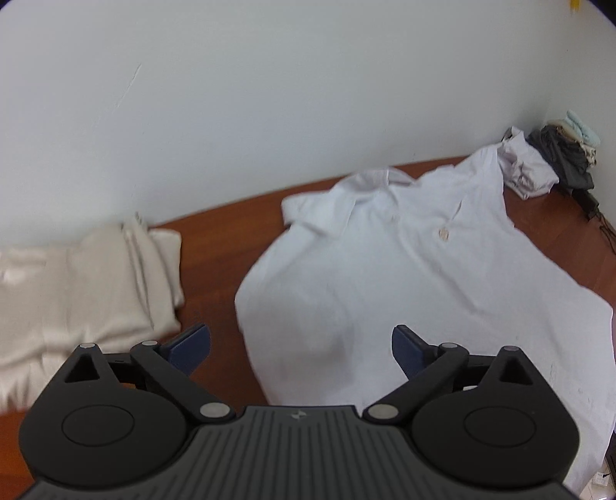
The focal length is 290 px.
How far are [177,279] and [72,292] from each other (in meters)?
0.16

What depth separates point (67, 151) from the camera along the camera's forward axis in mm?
281

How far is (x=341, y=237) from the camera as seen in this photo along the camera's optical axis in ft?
1.32

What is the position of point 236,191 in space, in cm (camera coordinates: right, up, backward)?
(-11.9, 11.8, -49.0)

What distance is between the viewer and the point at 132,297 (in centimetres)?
32.5

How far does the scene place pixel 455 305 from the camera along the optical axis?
1.235 ft

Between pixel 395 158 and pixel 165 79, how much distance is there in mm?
506

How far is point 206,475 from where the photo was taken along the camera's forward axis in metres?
0.04

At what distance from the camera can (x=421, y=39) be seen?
39.2cm

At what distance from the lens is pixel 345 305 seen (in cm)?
37.0

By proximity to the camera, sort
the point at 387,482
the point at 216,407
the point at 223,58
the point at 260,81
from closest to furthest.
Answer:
the point at 387,482, the point at 216,407, the point at 223,58, the point at 260,81

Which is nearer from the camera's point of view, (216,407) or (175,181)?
(216,407)

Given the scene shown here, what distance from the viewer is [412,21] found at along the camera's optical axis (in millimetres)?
357

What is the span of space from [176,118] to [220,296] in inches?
10.24

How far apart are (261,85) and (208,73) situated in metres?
0.08

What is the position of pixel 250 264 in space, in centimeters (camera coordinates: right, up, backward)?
(-7.9, -0.8, -42.3)

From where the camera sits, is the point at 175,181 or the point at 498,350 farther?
the point at 175,181

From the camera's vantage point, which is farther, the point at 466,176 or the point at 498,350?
the point at 466,176

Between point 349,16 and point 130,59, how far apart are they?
32.1cm

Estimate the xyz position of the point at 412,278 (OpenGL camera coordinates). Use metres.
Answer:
(0.154, -0.028, -0.392)

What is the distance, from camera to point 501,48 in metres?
0.45

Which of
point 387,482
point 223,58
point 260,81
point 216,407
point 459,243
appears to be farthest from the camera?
point 459,243

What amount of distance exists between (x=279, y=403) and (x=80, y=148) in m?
0.42
